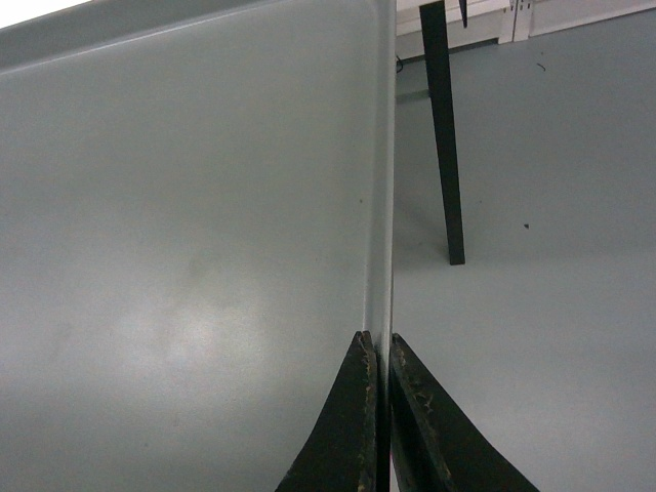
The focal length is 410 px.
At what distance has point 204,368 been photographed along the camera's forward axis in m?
0.117

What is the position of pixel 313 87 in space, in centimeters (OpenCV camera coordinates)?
(-0.8, -5.9, 14.8)

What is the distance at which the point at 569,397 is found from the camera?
0.819m

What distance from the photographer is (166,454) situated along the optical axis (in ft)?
0.367

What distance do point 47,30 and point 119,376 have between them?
17.0 cm

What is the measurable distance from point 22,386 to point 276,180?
0.109 metres

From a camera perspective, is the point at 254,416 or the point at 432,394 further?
the point at 254,416

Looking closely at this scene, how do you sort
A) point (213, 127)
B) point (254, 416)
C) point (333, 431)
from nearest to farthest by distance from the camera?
1. point (333, 431)
2. point (254, 416)
3. point (213, 127)

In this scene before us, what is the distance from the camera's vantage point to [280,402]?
0.352 feet

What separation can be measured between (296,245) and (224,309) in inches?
1.12

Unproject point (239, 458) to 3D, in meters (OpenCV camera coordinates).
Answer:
(-0.025, 0.054, 0.106)

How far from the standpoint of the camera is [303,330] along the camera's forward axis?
113 millimetres

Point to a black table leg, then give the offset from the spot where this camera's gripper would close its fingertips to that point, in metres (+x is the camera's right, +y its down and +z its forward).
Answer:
(443,134), offset (0.173, -0.221, 0.591)

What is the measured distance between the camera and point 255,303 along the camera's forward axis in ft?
0.394

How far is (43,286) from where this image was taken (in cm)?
14.8

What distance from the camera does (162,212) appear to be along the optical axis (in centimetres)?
14.3

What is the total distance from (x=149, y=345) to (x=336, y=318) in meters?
0.060

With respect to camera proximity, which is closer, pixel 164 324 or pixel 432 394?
pixel 432 394
